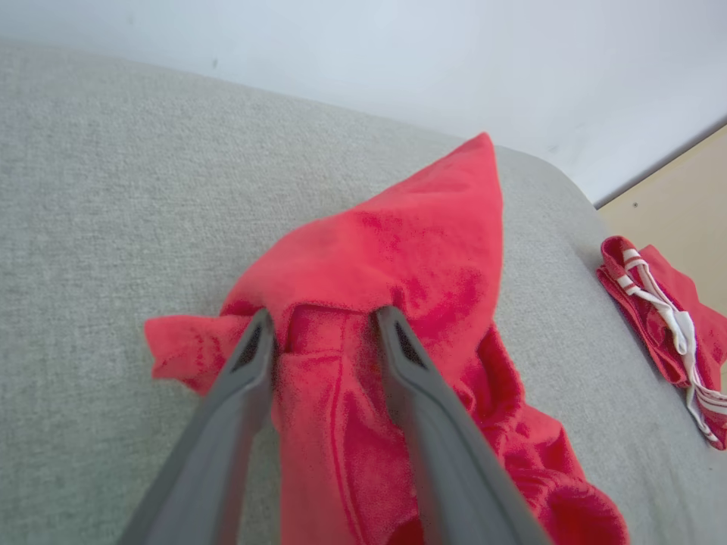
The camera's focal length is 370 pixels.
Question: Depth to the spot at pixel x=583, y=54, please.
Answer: Roughly 614mm.

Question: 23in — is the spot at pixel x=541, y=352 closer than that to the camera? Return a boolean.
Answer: True

